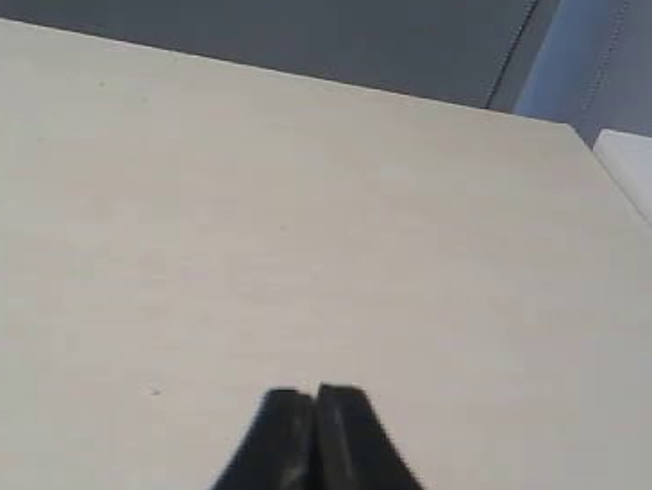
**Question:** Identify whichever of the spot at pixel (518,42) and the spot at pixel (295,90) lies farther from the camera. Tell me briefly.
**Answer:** The spot at pixel (518,42) is more distant.

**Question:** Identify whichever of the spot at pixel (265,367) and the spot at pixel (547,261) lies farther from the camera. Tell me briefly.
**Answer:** The spot at pixel (547,261) is more distant.

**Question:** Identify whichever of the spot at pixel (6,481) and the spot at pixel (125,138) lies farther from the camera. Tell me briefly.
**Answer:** The spot at pixel (125,138) is more distant.

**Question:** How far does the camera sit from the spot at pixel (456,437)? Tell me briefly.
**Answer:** Maybe 39.6 cm.

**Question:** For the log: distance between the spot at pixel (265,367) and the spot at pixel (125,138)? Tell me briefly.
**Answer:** Around 20.2 cm, point to point.

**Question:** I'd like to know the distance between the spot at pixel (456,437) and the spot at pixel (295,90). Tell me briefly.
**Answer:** 33.5 cm or so.

